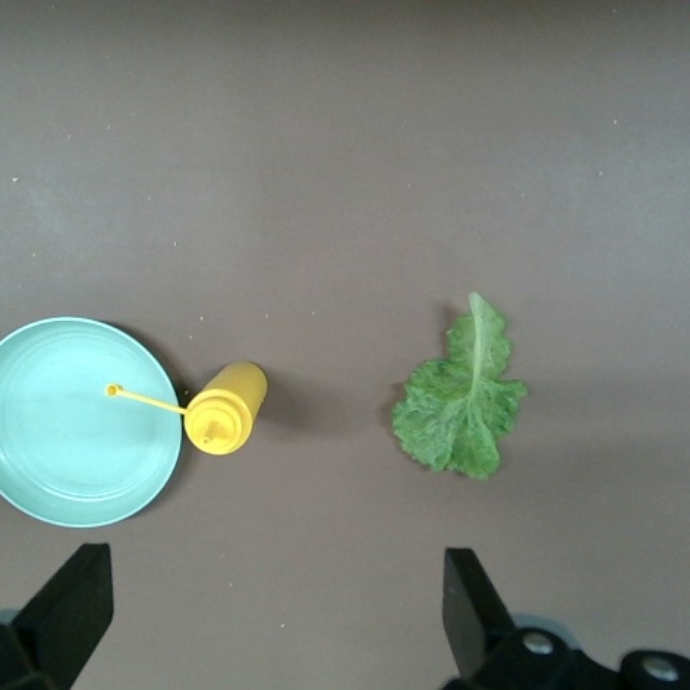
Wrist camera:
Q: If the end effector travels 80 centimetres straight along where it's pointed, does it stop short of the green lettuce leaf? Return a boolean.
A: false
Q: Side of the yellow mustard bottle with respect to the end effector: left or right? Tell me briefly.
A: Left, no doubt.
Q: How far must I push the gripper forward so the fingertips line up with the yellow mustard bottle (centimeters)? Tell me briefly.
A: That'd be 22.7 centimetres.
Q: Should the end effector go left or right so it's aligned with the green lettuce leaf? Tell me briefly.
A: My answer: right.
Q: gripper has to go right for the pale green plate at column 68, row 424? Return a boolean.
A: false
Q: How much does the wrist need to advance for the fingertips to be even with the pale green plate (centimeters)? Tell me briefly.
A: Around 37.3 centimetres to go.
